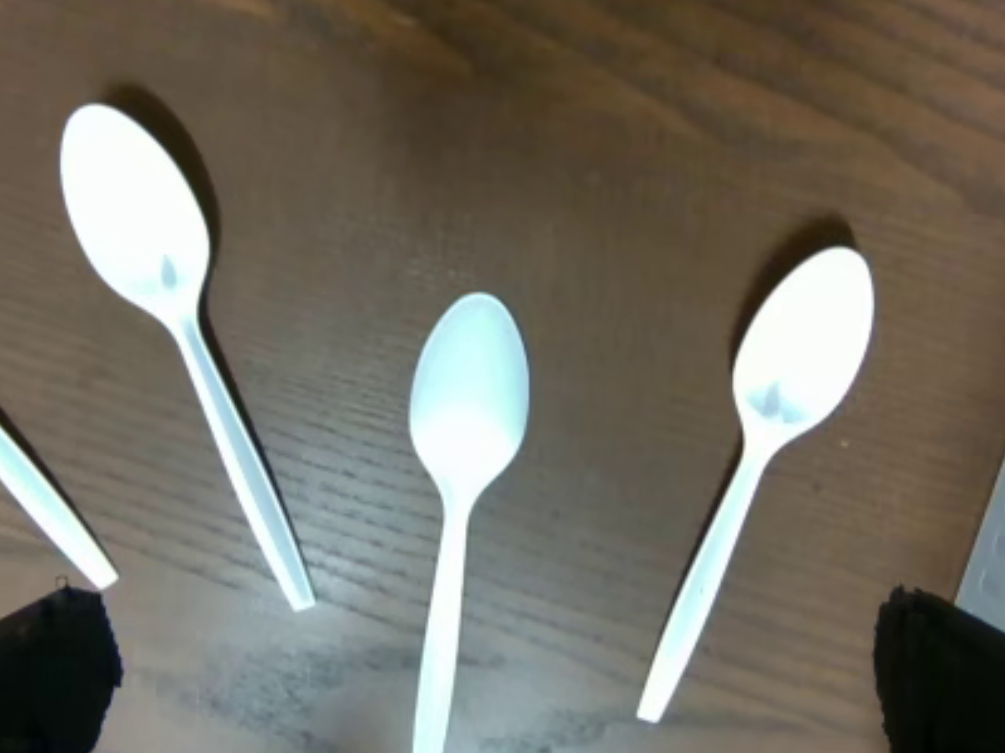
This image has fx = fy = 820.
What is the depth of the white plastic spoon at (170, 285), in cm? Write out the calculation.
Real size ≈ 14.1 cm
Edge pixels: (81, 108), (289, 522)
Size in pixels = √((289 − 81)² + (522 − 108)²) = 463 px
Distance from the camera = focal length × real size / size in pixels = 820 × 14.1 / 463 = 25.0 cm
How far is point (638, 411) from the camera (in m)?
0.27
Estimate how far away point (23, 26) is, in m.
0.25
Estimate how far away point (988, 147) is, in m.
0.26
